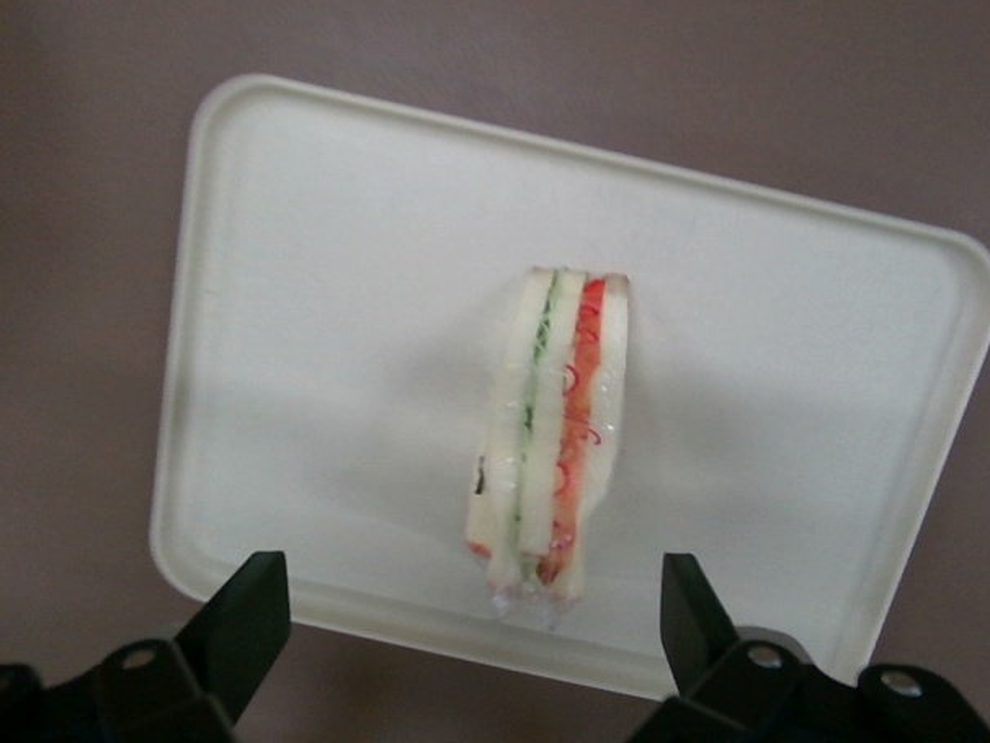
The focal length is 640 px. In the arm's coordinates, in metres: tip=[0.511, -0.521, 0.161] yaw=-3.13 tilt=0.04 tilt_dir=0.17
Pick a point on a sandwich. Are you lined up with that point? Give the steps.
Sandwich: pixel (548, 451)
Going straight down, the gripper lands at: (502, 461)
Error right in the image ≈ 0.017 m
Error up in the image ≈ 0.004 m
Image right, in the arm's axes = (cos(yaw), sin(yaw)) = (cos(-3.13), sin(-3.13)) = (-1.000, -0.012)
Image up, in the arm's axes = (-sin(yaw), cos(yaw)) = (0.012, -1.000)
Move = error right × image right + error up × image up = 0.017 × (-1.000, -0.012) + 0.004 × (0.012, -1.000) = (-0.017, -0.004) m
Target = tip + move = (0.511, -0.521) + (-0.017, -0.004) = (0.494, -0.525) m
Length of the move = √((-0.017)² + (-0.004)²) = 0.017 m
Lined up (within 0.02 m)? 0.017 < 0.02, so yes
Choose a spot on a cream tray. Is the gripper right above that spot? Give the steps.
Cream tray: pixel (329, 369)
Going straight down, the gripper lands at: (502, 461)
Error right in the image ≈ -0.092 m
Error up in the image ≈ 0.021 m
Image right, in the arm's axes = (cos(yaw), sin(yaw)) = (cos(-3.13), sin(-3.13)) = (-1.000, -0.012)
Image up, in the arm's axes = (-sin(yaw), cos(yaw)) = (0.012, -1.000)
Move = error right × image right + error up × image up = -0.092 × (-1.000, -0.012) + 0.021 × (0.012, -1.000) = (0.092, -0.020) m
Target = tip + move = (0.511, -0.521) + (0.092, -0.020) = (0.603, -0.541) m
Length of the move = √(0.092² + (-0.020)²) = 0.094 m
Lined up (within 0.02 m)? 0.094 ≥ 0.02, so no
